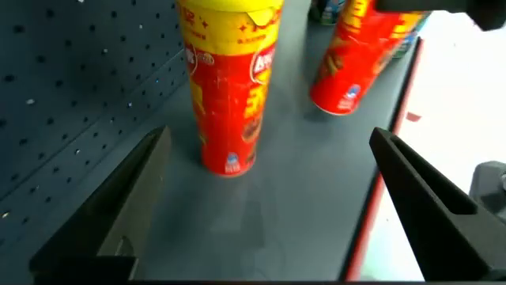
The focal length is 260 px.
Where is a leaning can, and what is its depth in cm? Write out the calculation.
Position in the image: (360, 59)
Endpoints: (335, 32), (383, 68)
Apparent span = sqrt((383 - 335)**2 + (68 - 32)**2) = 60 px
Actual span ~ 6.5 cm
Distance from the camera = focal length * actual span / apparent span = 260 * 6.5 / 60 = 28.2 cm
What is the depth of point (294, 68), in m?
0.403
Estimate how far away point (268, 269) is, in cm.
24.3
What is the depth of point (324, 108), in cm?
32.2
